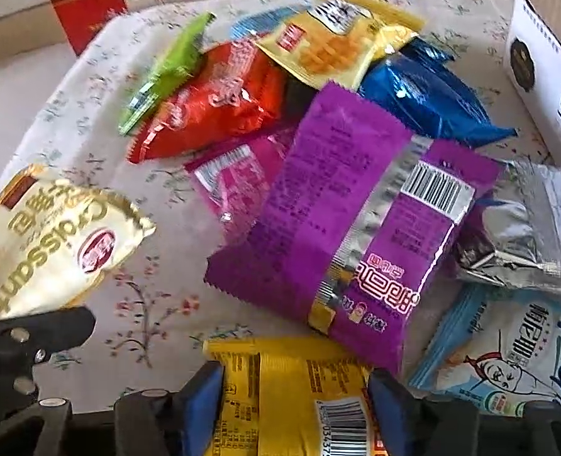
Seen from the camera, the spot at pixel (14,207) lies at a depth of 17.2 cm.
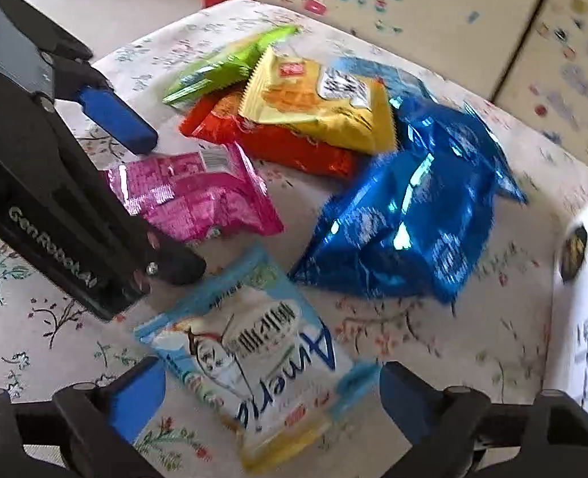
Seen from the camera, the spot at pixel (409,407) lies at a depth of 10.2 cm.
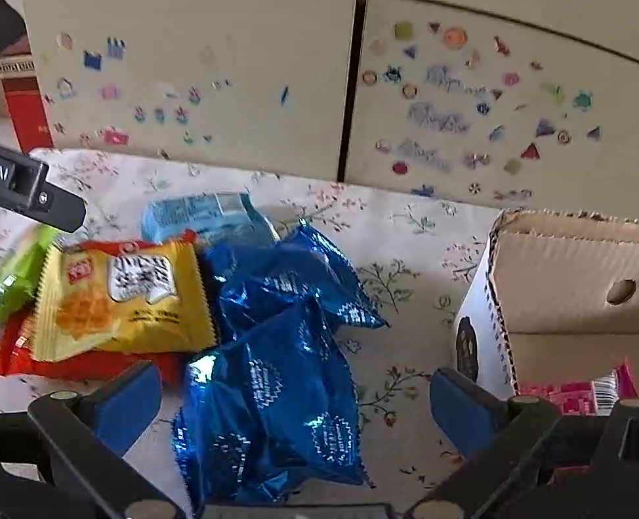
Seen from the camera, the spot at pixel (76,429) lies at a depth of 7.5 cm.
